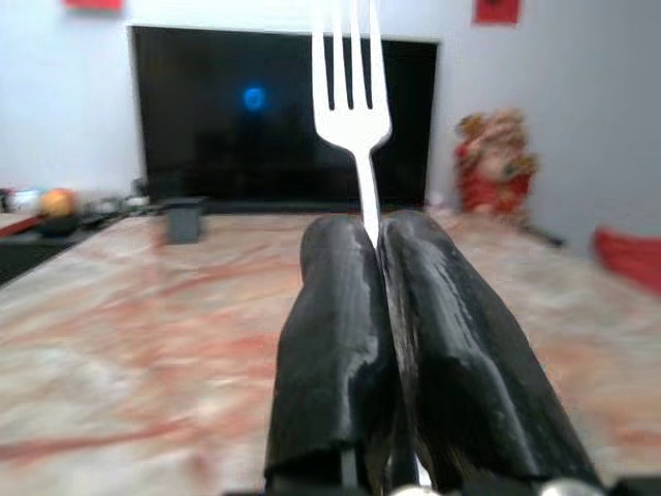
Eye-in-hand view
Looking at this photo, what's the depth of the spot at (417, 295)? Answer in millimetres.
68 mm
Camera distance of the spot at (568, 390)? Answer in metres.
0.349 m
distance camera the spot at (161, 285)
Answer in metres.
0.556 m
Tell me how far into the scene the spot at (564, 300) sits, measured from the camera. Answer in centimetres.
52.2 cm
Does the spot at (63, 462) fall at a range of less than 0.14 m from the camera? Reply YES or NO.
NO
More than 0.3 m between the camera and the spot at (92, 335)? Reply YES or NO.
YES
